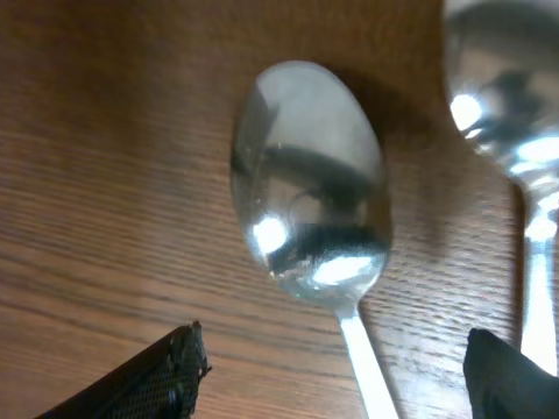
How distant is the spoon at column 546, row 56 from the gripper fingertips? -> 8.9cm
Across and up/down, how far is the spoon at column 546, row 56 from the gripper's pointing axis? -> right: 5.3cm; up: 6.7cm
